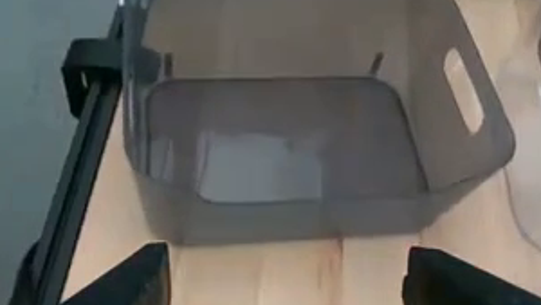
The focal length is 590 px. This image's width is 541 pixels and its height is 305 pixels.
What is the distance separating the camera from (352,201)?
30.1 centimetres

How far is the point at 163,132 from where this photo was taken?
0.362 m

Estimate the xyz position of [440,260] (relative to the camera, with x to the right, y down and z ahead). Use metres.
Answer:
(0.028, 0.018, 0.098)

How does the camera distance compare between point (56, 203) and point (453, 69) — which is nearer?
point (56, 203)

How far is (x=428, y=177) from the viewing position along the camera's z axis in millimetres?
368

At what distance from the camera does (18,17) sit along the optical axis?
1.416m

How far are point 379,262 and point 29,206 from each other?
99.5cm

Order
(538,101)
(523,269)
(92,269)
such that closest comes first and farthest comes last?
(92,269)
(523,269)
(538,101)

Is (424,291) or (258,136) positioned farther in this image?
(258,136)

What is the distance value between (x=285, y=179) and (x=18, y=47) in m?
1.210

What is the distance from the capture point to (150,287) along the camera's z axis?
0.279ft

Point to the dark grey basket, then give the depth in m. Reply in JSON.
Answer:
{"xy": [305, 107], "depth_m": 0.390}

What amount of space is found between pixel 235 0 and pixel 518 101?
8.50 inches

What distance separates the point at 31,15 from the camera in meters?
1.425

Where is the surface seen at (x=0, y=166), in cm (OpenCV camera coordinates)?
(-56.8, 3.1, 119.8)

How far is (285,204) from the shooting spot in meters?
0.294

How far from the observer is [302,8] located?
35.2 cm

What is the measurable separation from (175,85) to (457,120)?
0.176 metres
